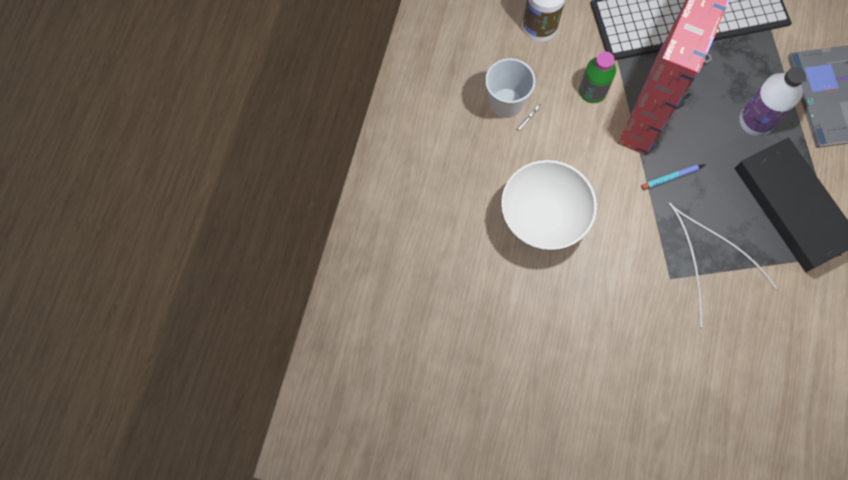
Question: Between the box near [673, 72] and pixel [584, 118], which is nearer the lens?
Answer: The box near [673, 72].

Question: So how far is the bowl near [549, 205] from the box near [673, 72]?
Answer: 0.3 m.

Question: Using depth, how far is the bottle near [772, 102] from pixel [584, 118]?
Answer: 0.3 m.

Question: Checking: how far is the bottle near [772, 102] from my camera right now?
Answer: 1.3 m.

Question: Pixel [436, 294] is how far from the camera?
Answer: 1.3 m.

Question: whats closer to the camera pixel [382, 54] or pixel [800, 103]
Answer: Pixel [800, 103].

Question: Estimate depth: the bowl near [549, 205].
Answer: 1.4 m.

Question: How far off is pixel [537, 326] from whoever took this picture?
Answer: 1.3 m.

